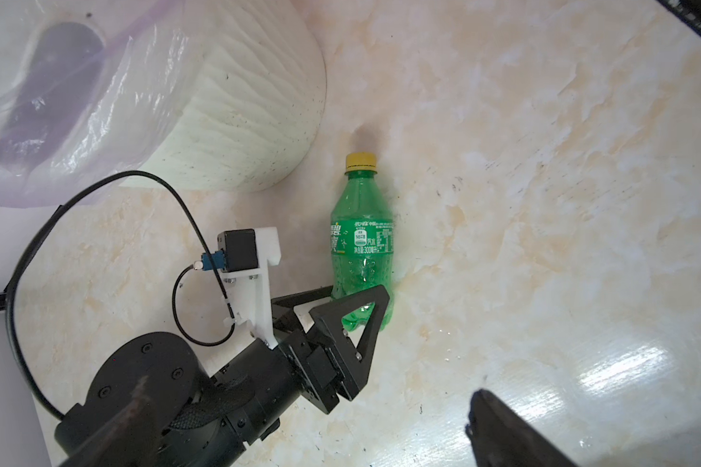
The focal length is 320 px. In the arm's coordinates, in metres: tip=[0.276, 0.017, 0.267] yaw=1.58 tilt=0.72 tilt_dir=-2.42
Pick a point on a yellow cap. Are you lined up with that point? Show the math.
Yellow cap: at (361, 160)
Going straight down, the gripper lands at: (436, 293)
Offset right in the picture ≈ -0.058 m
Offset up in the picture ≈ 0.122 m
Picture right, in the arm's axes = (cos(yaw), sin(yaw)) = (cos(1.58), sin(1.58)) = (-0.009, 1.000)
Picture up, in the arm's axes = (-sin(yaw), cos(yaw)) = (-1.000, -0.009)
Move = offset right * picture right + offset up * picture up = -0.058 * (-0.009, 1.000) + 0.122 * (-1.000, -0.009) = (-0.121, -0.059) m
Target = tip + move = (0.276, 0.017) + (-0.121, -0.059) = (0.155, -0.042) m
Distance to move = sqrt((-0.121)^2 + (-0.059)^2) = 0.135 m
Lined up (within 0.02 m)? 0.135 >= 0.02, so no
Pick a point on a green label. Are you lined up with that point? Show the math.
Green label: at (359, 236)
Going straight down, the gripper lands at: (436, 293)
Offset right in the picture ≈ -0.057 m
Offset up in the picture ≈ 0.054 m
Picture right, in the arm's axes = (cos(yaw), sin(yaw)) = (cos(1.58), sin(1.58)) = (-0.009, 1.000)
Picture up, in the arm's axes = (-sin(yaw), cos(yaw)) = (-1.000, -0.009)
Move = offset right * picture right + offset up * picture up = -0.057 * (-0.009, 1.000) + 0.054 * (-1.000, -0.009) = (-0.053, -0.057) m
Target = tip + move = (0.276, 0.017) + (-0.053, -0.057) = (0.223, -0.040) m
Distance to move = sqrt((-0.053)^2 + (-0.057)^2) = 0.078 m
Lined up (within 0.02 m)? 0.078 >= 0.02, so no
